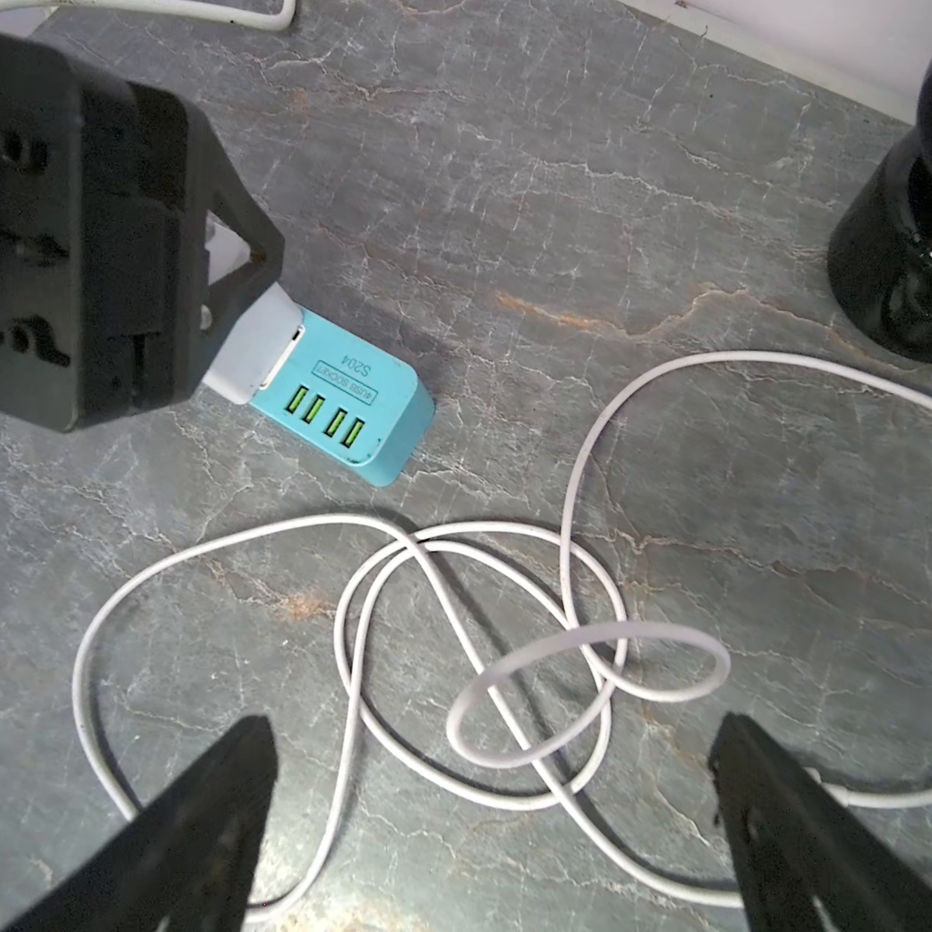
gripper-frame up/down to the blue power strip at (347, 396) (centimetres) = 1 up
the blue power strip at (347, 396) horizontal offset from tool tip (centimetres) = 6 to the left
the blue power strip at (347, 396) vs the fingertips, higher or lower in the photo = higher
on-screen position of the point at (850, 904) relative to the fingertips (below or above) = below
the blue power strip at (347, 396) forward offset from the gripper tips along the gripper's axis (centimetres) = 15
